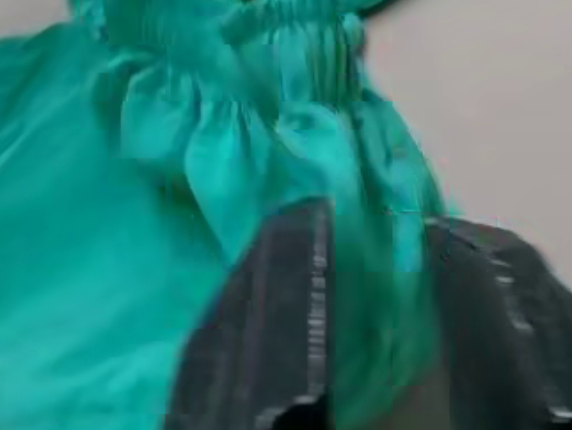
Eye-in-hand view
(1) For this image, determine the depth of the spot at pixel (x=288, y=340). Give it in inches.
Solution: 2.6
(2) Compute the depth of the spot at pixel (x=302, y=71) in camera coordinates. Give it in inches.
Solution: 5.5
(3) In this picture, how far from the camera is the spot at pixel (x=233, y=155)? Give it in inches.
Solution: 5.7
